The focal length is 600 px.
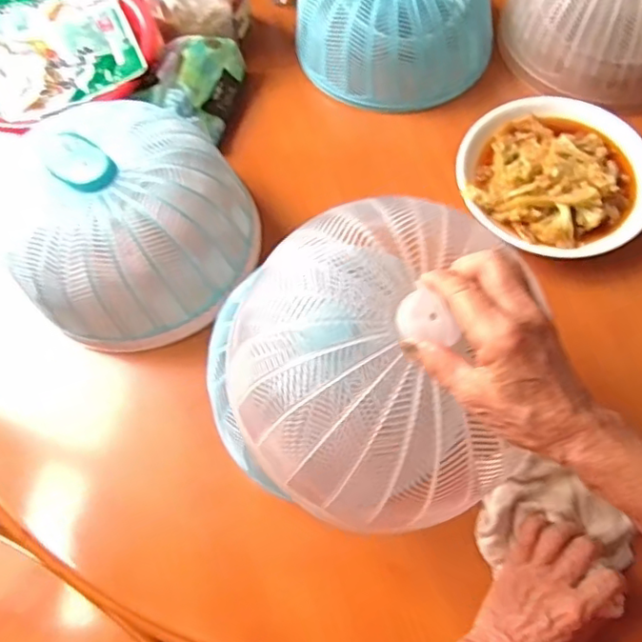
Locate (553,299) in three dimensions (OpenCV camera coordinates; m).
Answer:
(0.230, -0.021, 0.564)

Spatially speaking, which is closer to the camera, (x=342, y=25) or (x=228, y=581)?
(x=228, y=581)

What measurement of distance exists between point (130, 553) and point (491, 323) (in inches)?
15.68

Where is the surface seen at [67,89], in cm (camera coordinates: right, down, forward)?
(-26.6, -24.6, 68.8)

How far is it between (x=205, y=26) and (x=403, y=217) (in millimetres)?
462

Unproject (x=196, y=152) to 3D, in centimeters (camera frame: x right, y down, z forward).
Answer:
(-11.3, -15.7, 58.9)

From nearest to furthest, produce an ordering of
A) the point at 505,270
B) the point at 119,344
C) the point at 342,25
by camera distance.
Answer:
the point at 505,270, the point at 119,344, the point at 342,25

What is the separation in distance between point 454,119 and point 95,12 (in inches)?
16.52

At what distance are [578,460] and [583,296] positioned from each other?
1.001ft

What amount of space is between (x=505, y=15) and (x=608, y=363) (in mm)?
449

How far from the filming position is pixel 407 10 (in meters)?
0.65

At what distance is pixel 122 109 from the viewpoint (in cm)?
59.8

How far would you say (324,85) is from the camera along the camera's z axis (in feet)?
2.38

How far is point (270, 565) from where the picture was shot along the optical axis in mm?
506

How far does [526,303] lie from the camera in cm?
31.8

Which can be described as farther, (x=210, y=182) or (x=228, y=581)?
(x=210, y=182)

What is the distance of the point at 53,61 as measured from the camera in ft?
2.27

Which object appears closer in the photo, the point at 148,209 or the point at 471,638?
the point at 471,638

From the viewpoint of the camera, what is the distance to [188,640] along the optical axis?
0.49 metres

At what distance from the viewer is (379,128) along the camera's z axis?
2.319 feet

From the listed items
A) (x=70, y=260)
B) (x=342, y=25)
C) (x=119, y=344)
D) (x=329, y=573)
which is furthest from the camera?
(x=342, y=25)

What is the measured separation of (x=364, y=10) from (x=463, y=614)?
0.61 metres

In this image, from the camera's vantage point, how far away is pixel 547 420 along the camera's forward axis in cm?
29.9
